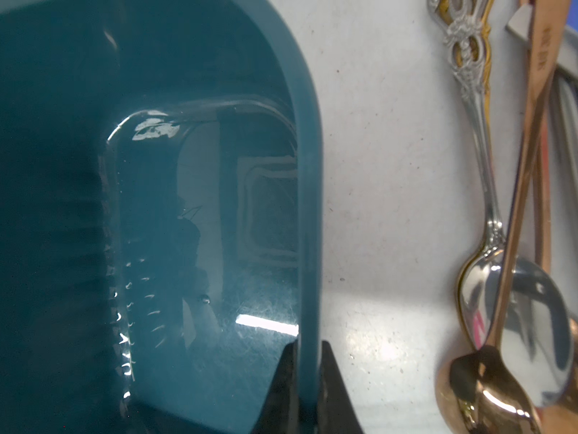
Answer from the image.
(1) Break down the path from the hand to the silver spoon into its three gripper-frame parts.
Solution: That's 66 mm to the right, 108 mm up and 62 mm forward.
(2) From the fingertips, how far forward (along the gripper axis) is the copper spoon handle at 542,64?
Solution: About 45 mm along the axis.
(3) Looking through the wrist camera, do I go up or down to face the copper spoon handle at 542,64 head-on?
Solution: Move the hand up.
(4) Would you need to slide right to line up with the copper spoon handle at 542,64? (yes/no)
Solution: Yes.
